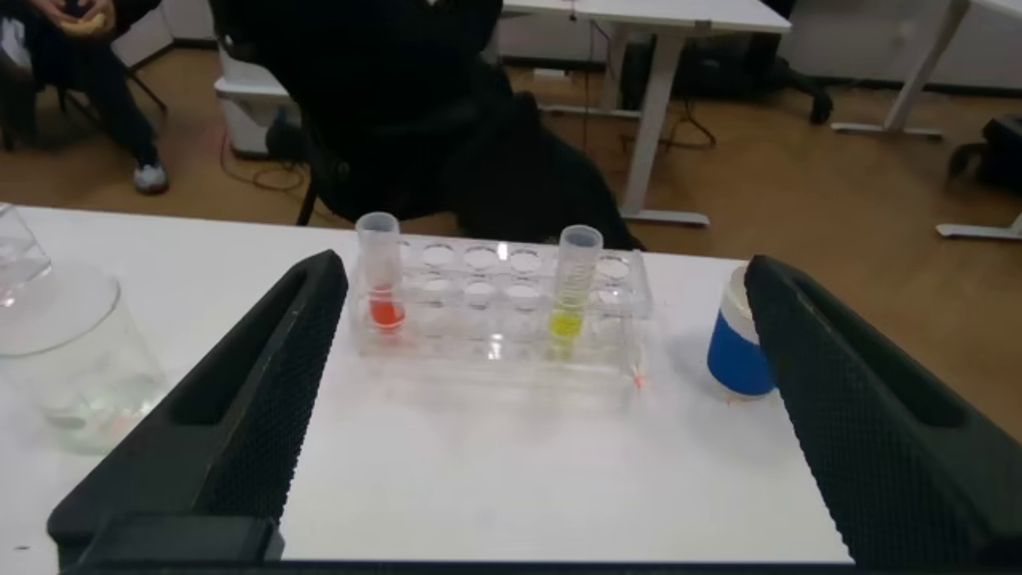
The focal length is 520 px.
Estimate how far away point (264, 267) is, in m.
0.518
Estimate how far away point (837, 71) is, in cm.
310.0
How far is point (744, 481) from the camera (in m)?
0.370
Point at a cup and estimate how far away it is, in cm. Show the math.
Pixel: (75, 358)
Endpoints: (31, 398), (130, 315)
Apparent size = √((130 − 31)² + (398 − 315)²) = 129 px
Physical size ≈ 8.0 cm
Distance from the camera = focal length × physical size ÷ apparent size = 520 × 8.0 ÷ 129 = 32.2 cm
